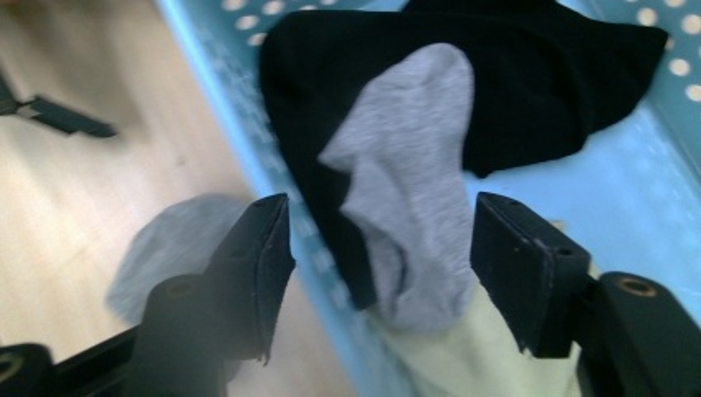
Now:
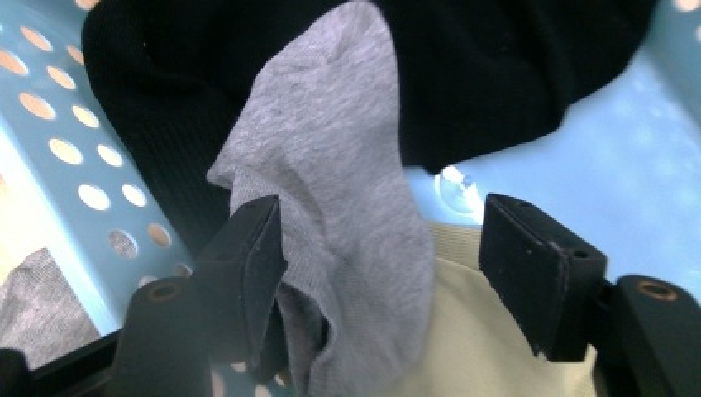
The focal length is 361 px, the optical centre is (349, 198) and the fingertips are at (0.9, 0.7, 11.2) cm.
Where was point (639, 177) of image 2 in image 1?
[638, 197]
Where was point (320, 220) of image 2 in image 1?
[405, 198]
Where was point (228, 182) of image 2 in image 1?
[340, 164]
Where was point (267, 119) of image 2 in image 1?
[371, 121]
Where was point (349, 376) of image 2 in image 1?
[417, 317]
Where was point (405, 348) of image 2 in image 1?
[458, 302]
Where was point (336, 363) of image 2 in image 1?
[409, 304]
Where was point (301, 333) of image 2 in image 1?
[387, 277]
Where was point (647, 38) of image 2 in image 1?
[649, 92]
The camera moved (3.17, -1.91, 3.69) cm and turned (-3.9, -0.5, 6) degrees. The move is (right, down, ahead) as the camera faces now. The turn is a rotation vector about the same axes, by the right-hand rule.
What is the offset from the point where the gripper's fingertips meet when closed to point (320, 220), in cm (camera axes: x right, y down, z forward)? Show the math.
Match in image 1: (405, 198)
Lens distortion: small
Corrected for the turn = (405, 198) rotated by (3.9, 0.5, -6) degrees = (407, 167)
Shift in x = 407 − 320 = 87 px
Pixels from centre = 407 − 349 = 58 px
Depth = (focal length × move right − pixels from centre × move ahead) / shift = (361 × 3.17 − 58 × 3.69) / 87 = (1144.37 − 214.02) / 87 = 930.35 / 87 = 10.7 cm
Right of the camera = (x − centre x) × depth / focal length = (320 − 349) × 10.7 / 361 = -0.9 cm
Down from the camera = (y − centre y) × depth / focal length = (220 − 198) × 10.7 / 361 = 0.7 cm
From the fingertips = (right, down, depth) − fingertips = (-0.9, 0.7, 10.7) − (0.9, 0.7, 11.2) = (-1.8, 0.0, -0.5) cm
Would closing now pinch that exact spot? yes
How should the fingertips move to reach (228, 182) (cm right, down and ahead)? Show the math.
Match in image 1: (340, 164)
Lens distortion: small
Corrected for the turn = (340, 164) rotated by (3.9, 0.5, -6) degrees = (338, 140)
Shift in x = 338 − 228 = 110 px
Pixels from centre = 338 − 349 = -11 px
Depth = (focal length × move right − pixels from centre × move ahead) / shift = (361 × 3.17 − (-11) × 3.69) / 110 = (1144.37 − (-40.59)) / 110 = 1184.96 / 110 = 10.8 cm
Right of the camera = (x − centre x) × depth / focal length = (228 − 349) × 10.8 / 361 = -3.6 cm
Down from the camera = (y − centre y) × depth / focal length = (182 − 198) × 10.8 / 361 = -0.5 cm
From the fingertips = (right, down, depth) − fingertips = (-3.6, -0.5, 10.8) − (0.9, 0.7, 11.2) = (-4.5, -1.2, -0.4) cm
Would closing now pinch that exact spot? maybe
